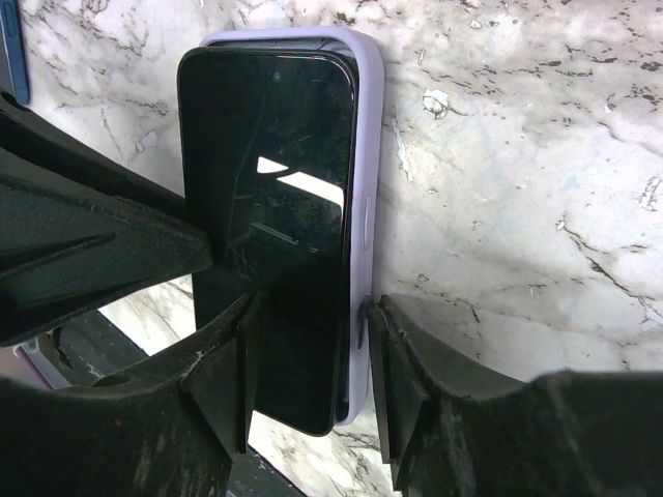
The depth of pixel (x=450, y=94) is 11.4cm.
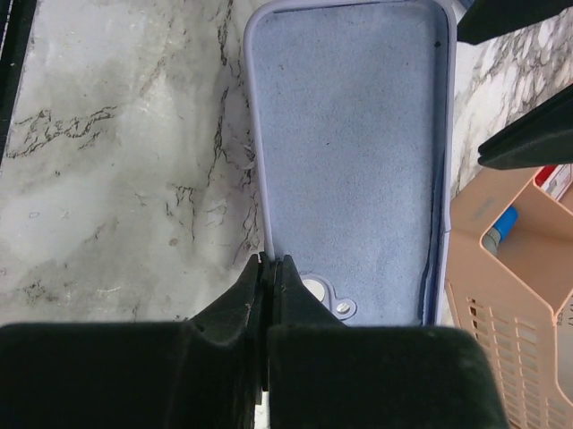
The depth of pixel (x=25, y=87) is 12.5cm.
